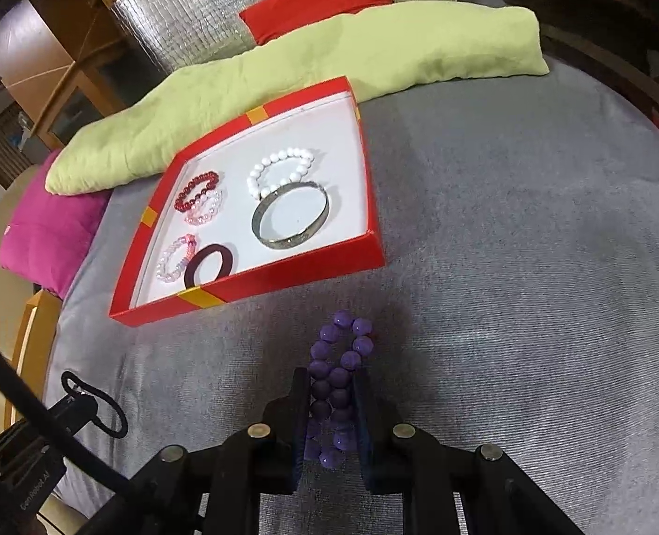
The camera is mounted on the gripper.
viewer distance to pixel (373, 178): 0.214 m
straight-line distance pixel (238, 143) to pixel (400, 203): 0.252 m
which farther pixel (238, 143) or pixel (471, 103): pixel (238, 143)
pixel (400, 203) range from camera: 0.190 m
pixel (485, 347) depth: 0.121 m
